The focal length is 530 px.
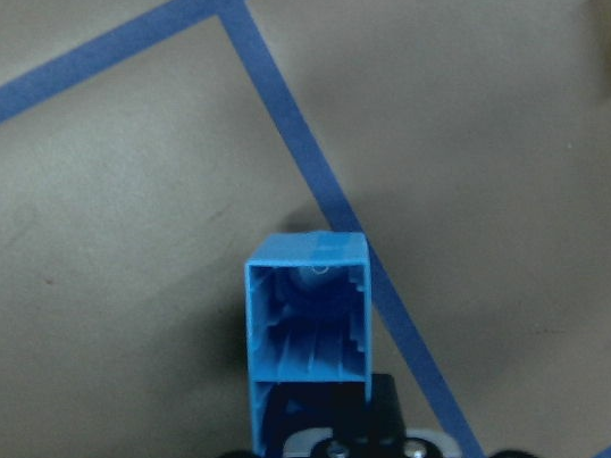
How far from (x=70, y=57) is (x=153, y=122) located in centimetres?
3.2

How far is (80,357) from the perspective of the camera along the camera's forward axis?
0.193 metres

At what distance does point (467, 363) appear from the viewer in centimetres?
21.5

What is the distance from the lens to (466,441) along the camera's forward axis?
0.224 m

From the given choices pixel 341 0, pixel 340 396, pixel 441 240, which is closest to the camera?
pixel 340 396

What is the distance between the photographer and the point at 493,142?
19.7cm

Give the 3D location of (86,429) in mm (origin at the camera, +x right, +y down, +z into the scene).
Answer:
(-79, 72, 199)

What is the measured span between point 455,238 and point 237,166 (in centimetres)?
8.7

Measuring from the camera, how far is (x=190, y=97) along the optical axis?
0.180m

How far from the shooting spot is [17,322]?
188 millimetres

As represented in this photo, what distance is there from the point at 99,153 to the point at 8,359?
0.257 feet

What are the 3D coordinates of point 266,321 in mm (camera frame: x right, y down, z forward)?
(-12, 29, 169)

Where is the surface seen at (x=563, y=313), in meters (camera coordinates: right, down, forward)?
(0.107, 0.035, 0.216)

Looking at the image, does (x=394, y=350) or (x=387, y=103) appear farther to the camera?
(x=394, y=350)

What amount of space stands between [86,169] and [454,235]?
134 millimetres

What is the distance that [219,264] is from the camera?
0.194m

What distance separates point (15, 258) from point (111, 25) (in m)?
0.084

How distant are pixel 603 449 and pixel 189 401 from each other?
0.184 meters

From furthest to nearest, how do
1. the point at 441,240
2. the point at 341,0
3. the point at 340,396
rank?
the point at 441,240, the point at 341,0, the point at 340,396

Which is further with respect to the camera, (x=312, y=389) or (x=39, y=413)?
(x=39, y=413)

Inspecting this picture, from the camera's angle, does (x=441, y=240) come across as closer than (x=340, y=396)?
No

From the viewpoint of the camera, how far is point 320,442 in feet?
0.409

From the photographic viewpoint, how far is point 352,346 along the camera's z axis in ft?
0.556
